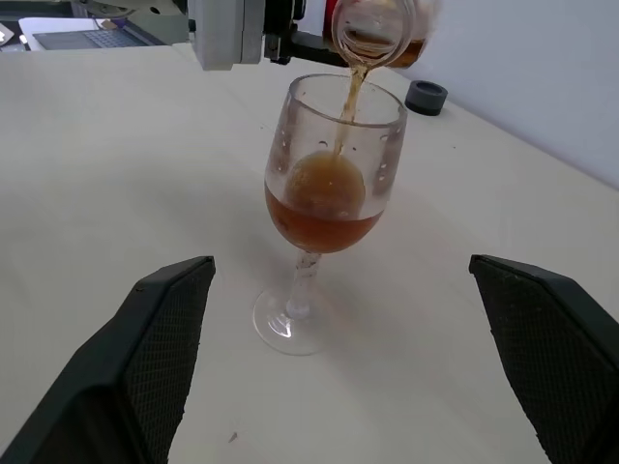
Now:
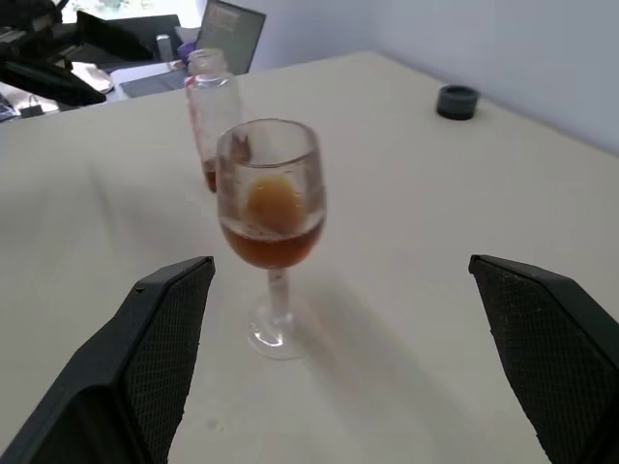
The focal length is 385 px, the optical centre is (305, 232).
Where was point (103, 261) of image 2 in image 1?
[57, 237]
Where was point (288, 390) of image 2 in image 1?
[310, 388]
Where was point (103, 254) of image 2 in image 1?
[56, 229]
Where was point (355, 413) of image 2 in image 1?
[385, 410]
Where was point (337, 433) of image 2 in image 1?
[370, 433]
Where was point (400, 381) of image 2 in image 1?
[423, 373]
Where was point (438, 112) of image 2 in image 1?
[407, 105]
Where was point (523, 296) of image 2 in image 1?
on the gripper
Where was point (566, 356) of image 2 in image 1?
on the gripper
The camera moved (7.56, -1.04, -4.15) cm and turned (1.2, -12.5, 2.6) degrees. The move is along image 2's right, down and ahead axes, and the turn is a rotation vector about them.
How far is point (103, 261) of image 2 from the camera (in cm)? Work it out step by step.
In image 1: (57, 237)
Lens distortion: small
Corrected for the turn = (57, 237) rotated by (-1.2, 12.5, -2.6) degrees = (163, 252)
Disparity in x = 163 - 103 = 60 px
Pixels from centre = 163 - 305 = -142 px
Depth = (focal length · move right - pixels from centre · move ahead) / disparity = (385 · 7.56 - (-142) · (-4.15)) / 60 = (2910.6 - 589.3) / 60 = 2321.3 / 60 = 38.7 cm
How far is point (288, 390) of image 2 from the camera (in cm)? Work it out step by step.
In image 1: (310, 388)
Lens distortion: small
Corrected for the turn = (310, 388) rotated by (-1.2, 12.5, -2.6) degrees = (404, 400)
Disparity in x = 404 - 288 = 116 px
Pixels from centre = 404 - 305 = 99 px
Depth = (focal length · move right - pixels from centre · move ahead) / disparity = (385 · 7.56 - 99 · (-4.15)) / 116 = (2910.6 - (-410.85)) / 116 = 3321.45 / 116 = 28.6 cm
